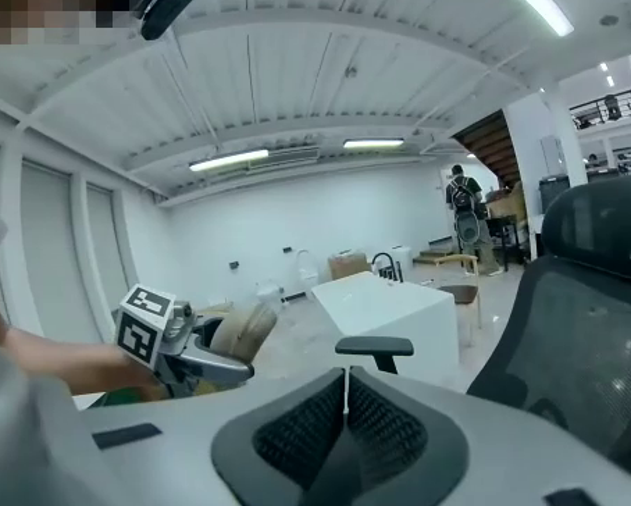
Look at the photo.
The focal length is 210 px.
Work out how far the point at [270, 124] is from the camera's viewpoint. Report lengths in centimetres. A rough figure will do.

Around 286 centimetres.

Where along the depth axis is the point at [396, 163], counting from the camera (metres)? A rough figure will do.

Around 4.93 metres.

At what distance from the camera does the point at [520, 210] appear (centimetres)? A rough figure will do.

Around 256 centimetres.

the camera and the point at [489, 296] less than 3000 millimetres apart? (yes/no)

Yes.

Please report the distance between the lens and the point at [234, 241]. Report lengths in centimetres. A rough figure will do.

Around 440 centimetres.

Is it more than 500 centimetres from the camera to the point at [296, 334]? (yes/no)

No.

